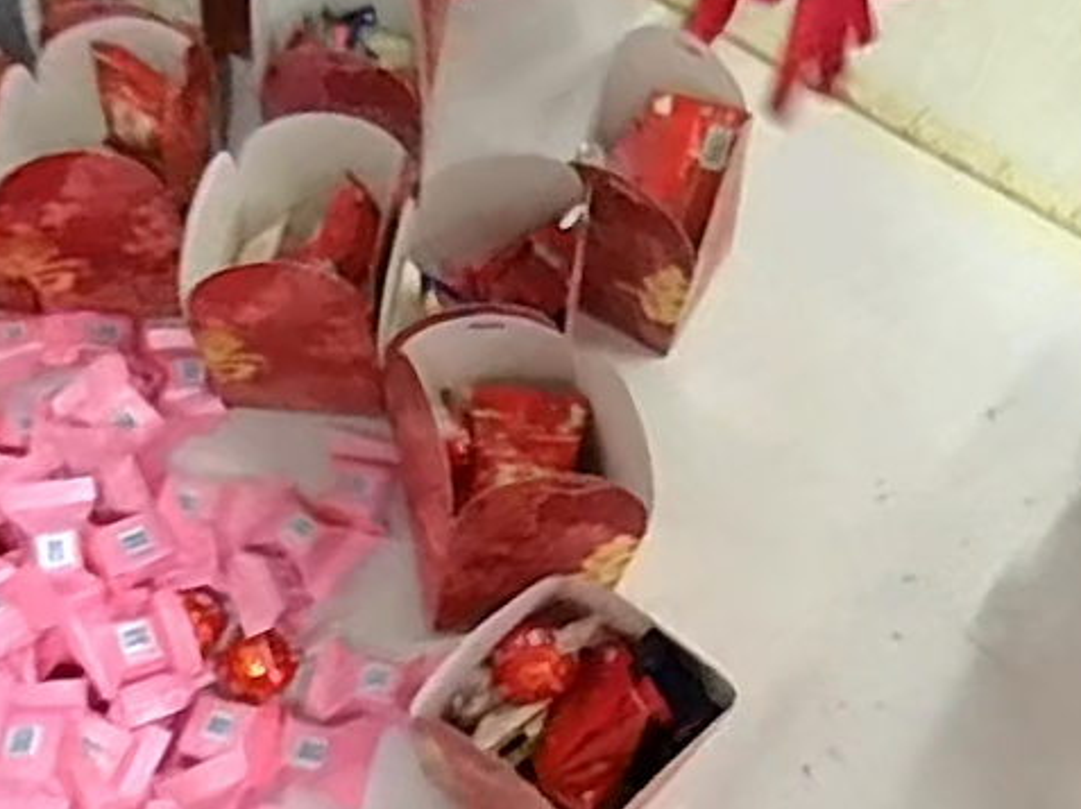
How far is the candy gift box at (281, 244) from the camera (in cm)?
59.6
